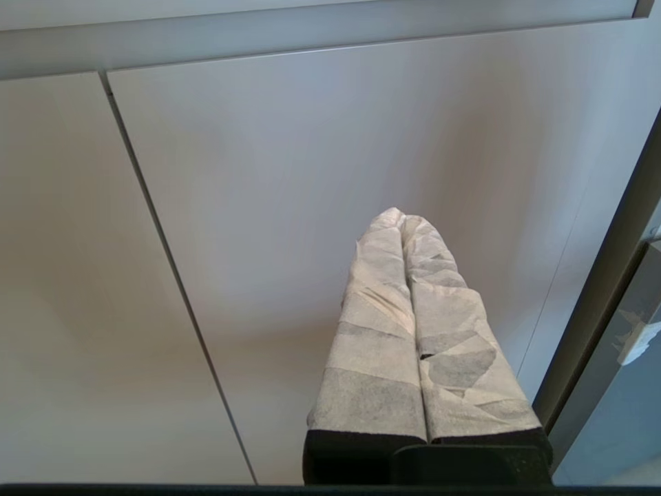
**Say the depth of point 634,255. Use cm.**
About 58.2 centimetres

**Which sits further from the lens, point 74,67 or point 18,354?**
Point 18,354

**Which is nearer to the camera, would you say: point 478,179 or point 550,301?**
Point 478,179

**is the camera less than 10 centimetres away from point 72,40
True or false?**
False

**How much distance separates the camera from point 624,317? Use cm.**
About 61.6 centimetres

